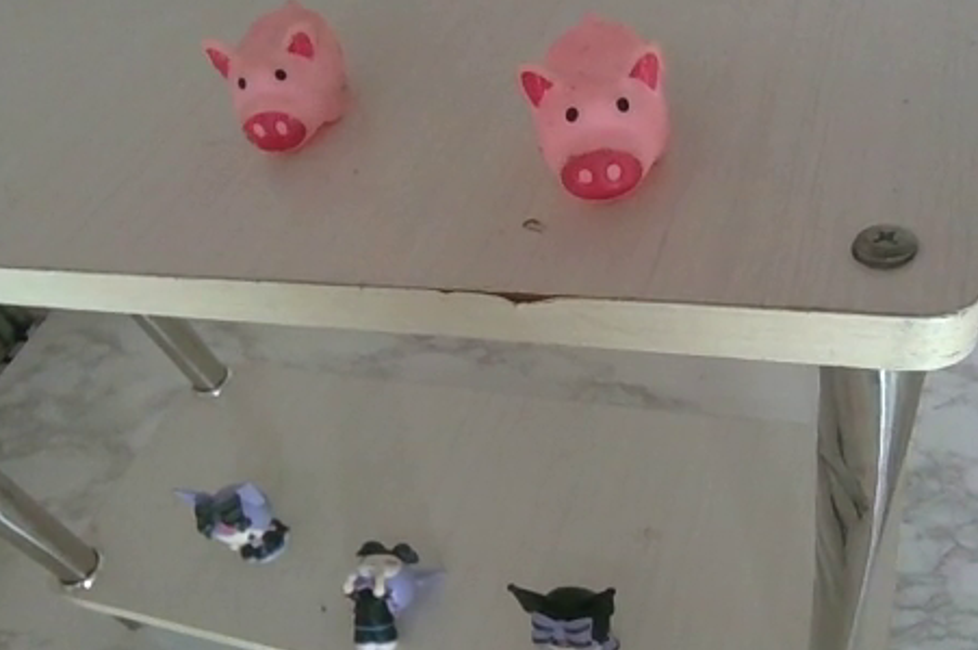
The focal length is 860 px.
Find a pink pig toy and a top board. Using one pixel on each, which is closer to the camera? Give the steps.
Pink pig toy: pixel (285, 72), depth ≈ 23.2 cm
Top board: pixel (68, 165), depth ≈ 27.1 cm
Depths: 23.2 < 27.1
Closer: pink pig toy
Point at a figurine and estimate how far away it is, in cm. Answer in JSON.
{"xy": [573, 635], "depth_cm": 39.4}
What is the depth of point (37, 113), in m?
0.302
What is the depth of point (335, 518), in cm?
52.5
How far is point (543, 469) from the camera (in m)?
0.516
